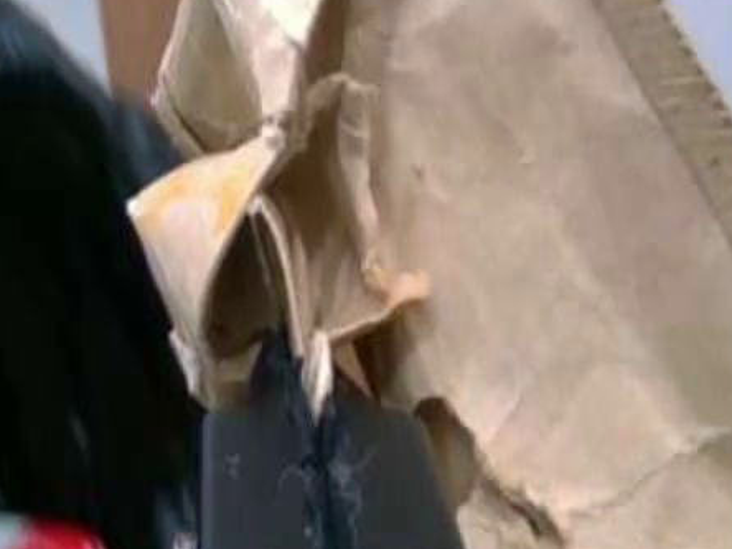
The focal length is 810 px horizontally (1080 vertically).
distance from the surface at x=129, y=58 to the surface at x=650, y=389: 13.7 inches
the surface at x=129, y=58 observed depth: 17.2 inches
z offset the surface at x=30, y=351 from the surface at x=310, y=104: 10.0 inches
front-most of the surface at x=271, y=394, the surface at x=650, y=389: The surface at x=271, y=394
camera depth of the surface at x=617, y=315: 6.5 inches
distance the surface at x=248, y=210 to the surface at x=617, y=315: 3.0 inches
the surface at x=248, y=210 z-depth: 5.3 inches
